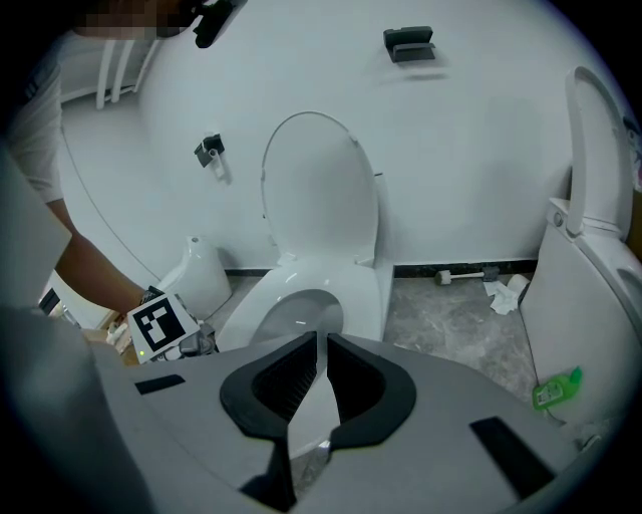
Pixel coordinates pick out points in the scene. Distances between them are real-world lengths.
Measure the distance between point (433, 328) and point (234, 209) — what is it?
1365mm

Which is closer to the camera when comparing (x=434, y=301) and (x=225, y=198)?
(x=434, y=301)

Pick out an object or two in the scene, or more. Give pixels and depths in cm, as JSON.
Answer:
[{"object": "seat", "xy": [351, 286], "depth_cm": 33.2}]

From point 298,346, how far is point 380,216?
358mm

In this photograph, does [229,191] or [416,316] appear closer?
[416,316]

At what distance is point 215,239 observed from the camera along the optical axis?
1.27 meters

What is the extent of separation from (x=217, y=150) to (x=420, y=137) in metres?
1.05

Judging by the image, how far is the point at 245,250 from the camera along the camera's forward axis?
1.19m

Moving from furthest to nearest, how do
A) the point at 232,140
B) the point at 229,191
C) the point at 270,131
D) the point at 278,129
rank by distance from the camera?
the point at 229,191
the point at 232,140
the point at 270,131
the point at 278,129

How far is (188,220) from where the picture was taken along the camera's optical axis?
127.0cm

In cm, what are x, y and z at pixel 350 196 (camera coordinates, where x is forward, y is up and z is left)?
(35.9, 16.2, -6.7)

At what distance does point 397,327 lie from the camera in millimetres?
610

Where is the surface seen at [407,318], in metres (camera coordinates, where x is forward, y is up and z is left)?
(0.625, -0.267, -0.388)

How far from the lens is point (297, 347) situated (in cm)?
8.3

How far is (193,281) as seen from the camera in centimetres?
89.1

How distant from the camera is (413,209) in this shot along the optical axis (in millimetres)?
594

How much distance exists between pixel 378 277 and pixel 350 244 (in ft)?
0.39

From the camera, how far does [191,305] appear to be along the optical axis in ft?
2.93
